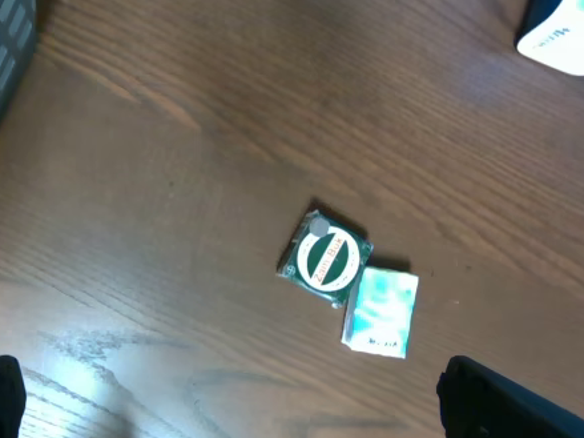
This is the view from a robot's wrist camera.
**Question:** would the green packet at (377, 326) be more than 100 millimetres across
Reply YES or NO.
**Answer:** NO

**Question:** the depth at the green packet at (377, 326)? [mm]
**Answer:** 377 millimetres

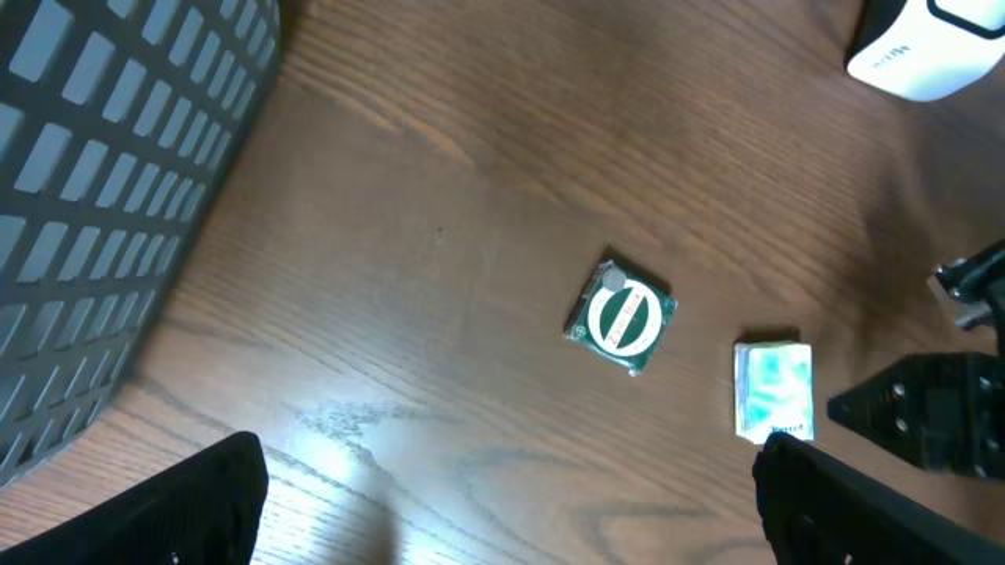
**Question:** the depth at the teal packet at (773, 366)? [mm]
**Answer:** 395 millimetres

